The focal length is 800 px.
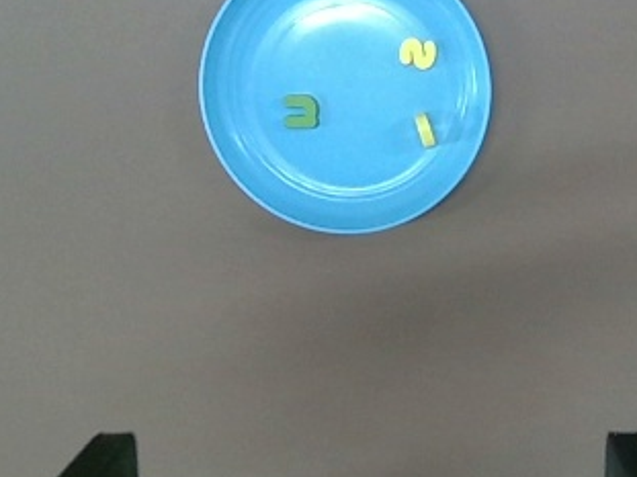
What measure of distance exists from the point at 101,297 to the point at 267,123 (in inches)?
7.30

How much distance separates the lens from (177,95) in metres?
0.57

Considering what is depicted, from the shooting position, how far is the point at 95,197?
0.60 metres

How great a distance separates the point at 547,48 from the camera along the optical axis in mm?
524

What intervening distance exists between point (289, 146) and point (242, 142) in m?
0.03

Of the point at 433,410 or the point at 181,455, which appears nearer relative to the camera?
the point at 433,410

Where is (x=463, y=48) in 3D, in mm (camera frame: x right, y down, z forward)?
(98, -128, 520)

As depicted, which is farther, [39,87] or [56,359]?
[56,359]

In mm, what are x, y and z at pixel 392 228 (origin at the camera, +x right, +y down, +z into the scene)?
(54, -8, 574)

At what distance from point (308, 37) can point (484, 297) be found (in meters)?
0.23

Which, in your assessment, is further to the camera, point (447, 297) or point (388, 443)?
point (388, 443)

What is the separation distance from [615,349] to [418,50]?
0.863 ft

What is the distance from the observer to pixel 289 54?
54.8 cm

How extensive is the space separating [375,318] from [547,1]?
0.26 metres

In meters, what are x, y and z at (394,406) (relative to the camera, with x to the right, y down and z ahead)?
(0.058, 0.125, 0.612)

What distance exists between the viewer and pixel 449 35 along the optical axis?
52.2 centimetres

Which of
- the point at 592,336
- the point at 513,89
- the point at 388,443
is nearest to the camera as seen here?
the point at 513,89

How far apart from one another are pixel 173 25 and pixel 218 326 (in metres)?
0.22

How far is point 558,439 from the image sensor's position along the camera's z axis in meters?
0.60

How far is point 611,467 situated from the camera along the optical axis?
14.5cm

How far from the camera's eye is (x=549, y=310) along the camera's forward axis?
0.57 m

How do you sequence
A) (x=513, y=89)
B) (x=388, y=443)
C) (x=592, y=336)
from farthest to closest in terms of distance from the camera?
(x=388, y=443)
(x=592, y=336)
(x=513, y=89)

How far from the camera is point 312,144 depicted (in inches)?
22.12
